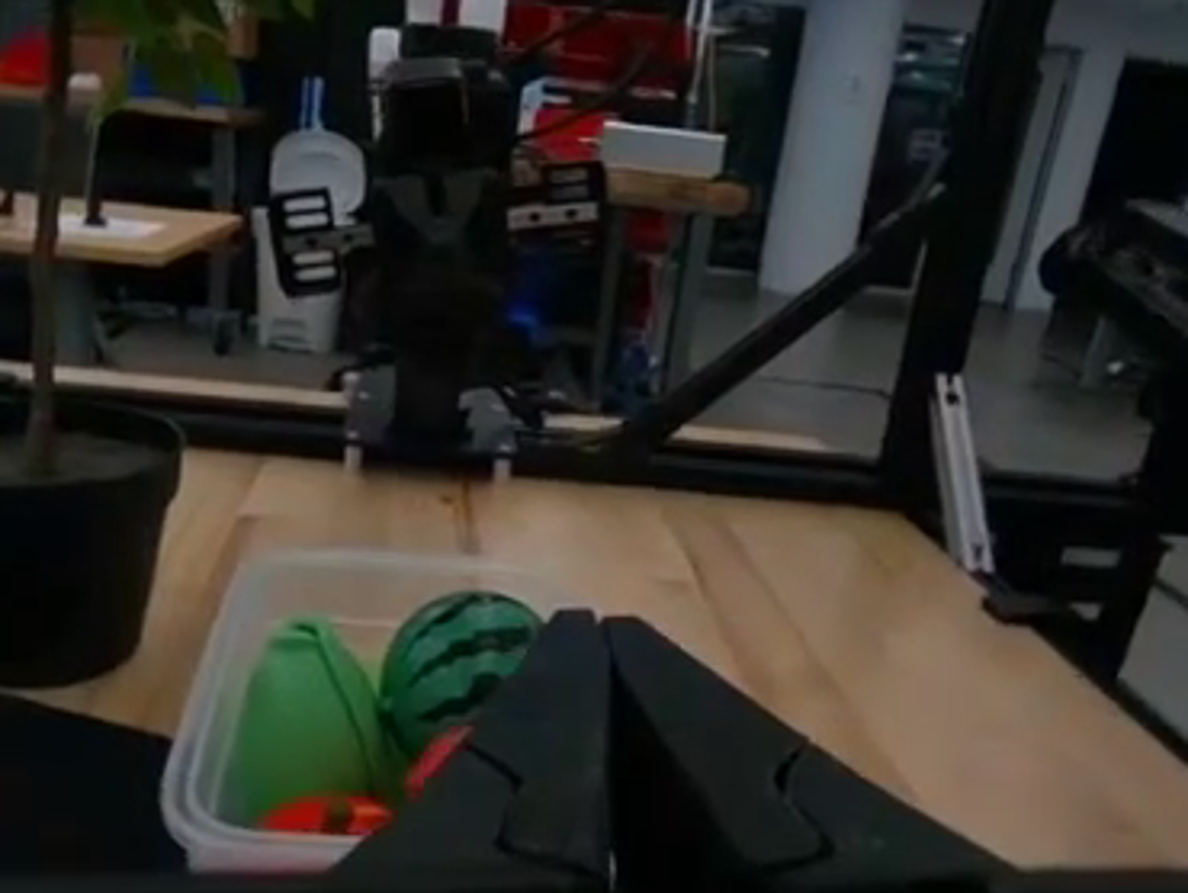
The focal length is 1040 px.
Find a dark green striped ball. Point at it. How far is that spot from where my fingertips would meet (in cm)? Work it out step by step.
Where the fingertips would meet: at (604, 673), depth ~ 11.0 cm
Dark green striped ball: at (460, 640), depth ~ 33.6 cm
Forward = object depth - fingertip depth = 33.6 - 11.0 = 22.6 cm
Right of the fingertips ~ -2.5 cm
Down from the fingertips ~ 2.9 cm
Total distance = sqrt(forward**2 + right**2 + down**2) = sqrt(22.6**2 + (-2.5)**2 + 2.9**2) = 22.9 cm
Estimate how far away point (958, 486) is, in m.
0.748
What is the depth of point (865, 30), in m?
4.911
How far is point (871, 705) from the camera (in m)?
0.534
